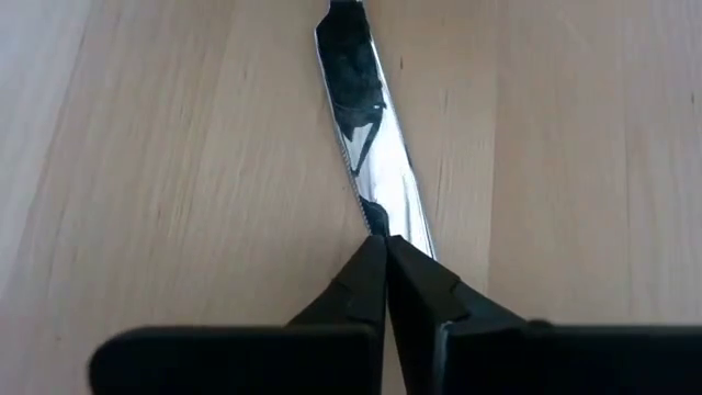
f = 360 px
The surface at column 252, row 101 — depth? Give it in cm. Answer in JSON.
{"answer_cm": 10.3}
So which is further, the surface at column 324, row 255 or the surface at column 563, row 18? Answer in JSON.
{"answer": "surface at column 563, row 18"}
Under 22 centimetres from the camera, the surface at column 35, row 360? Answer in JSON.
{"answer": true}
